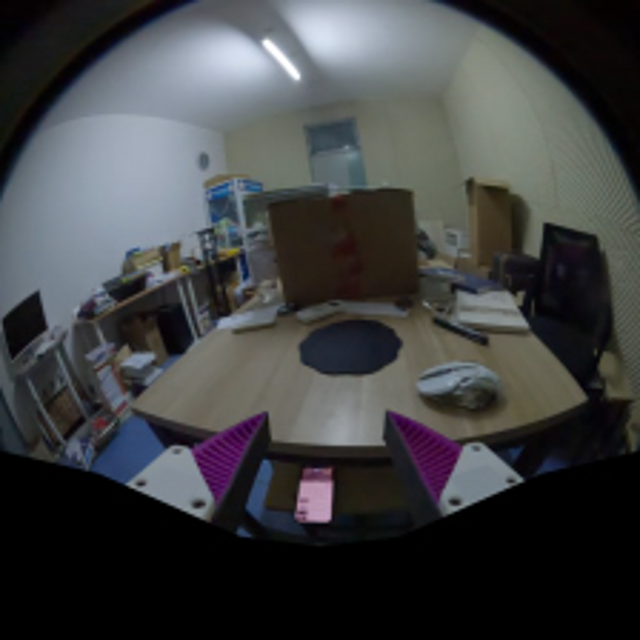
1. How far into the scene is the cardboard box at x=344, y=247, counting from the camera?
about 68.7 centimetres
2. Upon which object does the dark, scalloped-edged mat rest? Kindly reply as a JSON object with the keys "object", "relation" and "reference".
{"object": "dark scalloped-edged mat", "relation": "on", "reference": "wooden table"}
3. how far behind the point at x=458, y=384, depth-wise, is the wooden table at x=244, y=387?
about 12.5 centimetres
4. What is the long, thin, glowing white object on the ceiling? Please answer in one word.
Light
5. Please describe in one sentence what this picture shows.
A wide-angle view of a cluttered room shows a gripper with purple ridged fingers in front of a wooden table that holds a dark mat, a crumpled pale item and various papers, with a large brown cardboard panel or box behind.
